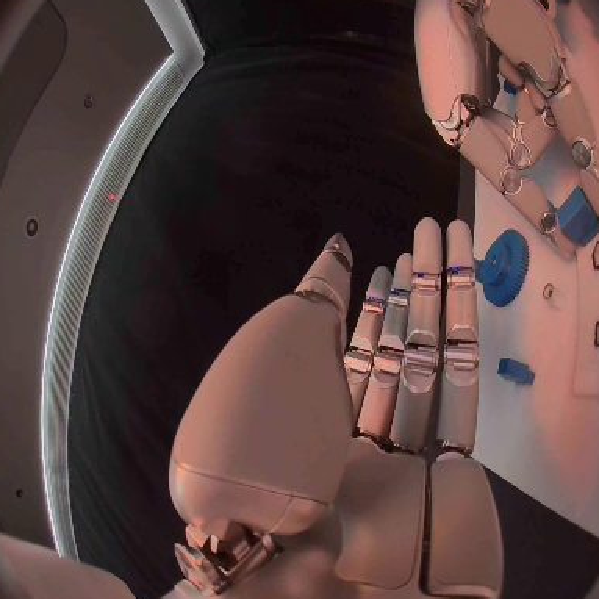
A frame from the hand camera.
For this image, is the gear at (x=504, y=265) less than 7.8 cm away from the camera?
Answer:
no
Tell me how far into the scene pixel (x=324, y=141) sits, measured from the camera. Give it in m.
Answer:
0.691 m
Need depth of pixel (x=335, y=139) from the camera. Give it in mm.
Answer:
682 mm
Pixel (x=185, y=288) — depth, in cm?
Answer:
73.2 cm
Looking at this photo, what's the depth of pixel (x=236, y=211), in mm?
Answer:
727 mm
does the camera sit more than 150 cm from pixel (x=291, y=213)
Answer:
no
